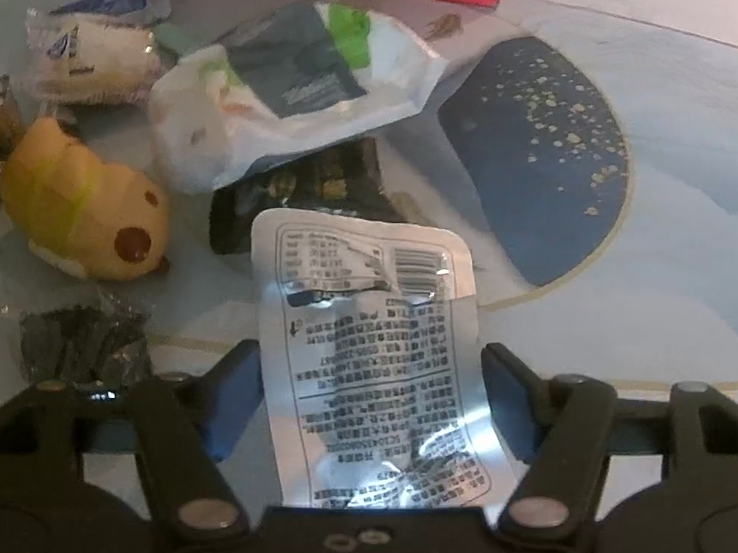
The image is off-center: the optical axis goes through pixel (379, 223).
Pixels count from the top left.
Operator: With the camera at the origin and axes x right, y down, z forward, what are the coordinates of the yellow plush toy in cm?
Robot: (-9.9, -0.2, 17.7)
